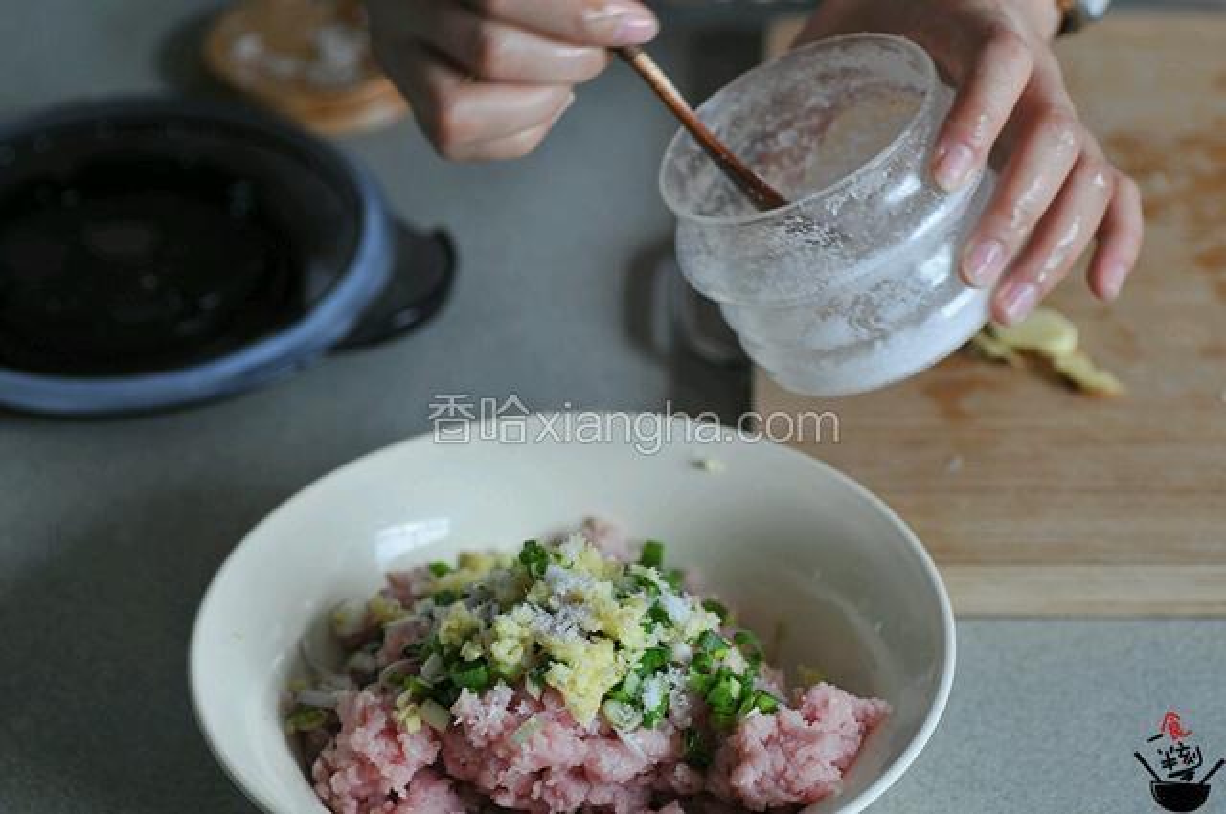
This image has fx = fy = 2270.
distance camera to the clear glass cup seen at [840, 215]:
62.4 centimetres
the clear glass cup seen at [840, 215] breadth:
9.0 centimetres
